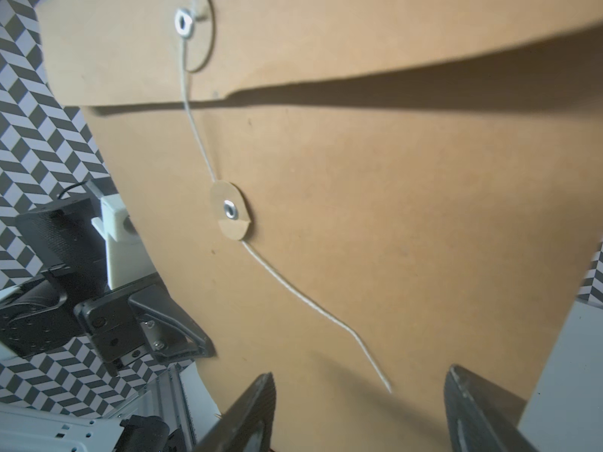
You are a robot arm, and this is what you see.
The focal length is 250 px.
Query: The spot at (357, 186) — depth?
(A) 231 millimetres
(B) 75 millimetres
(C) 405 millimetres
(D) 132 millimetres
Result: (B)
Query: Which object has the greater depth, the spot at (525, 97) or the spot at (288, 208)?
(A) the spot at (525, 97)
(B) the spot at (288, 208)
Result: (B)
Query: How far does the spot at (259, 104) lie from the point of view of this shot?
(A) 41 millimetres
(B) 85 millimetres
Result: (B)
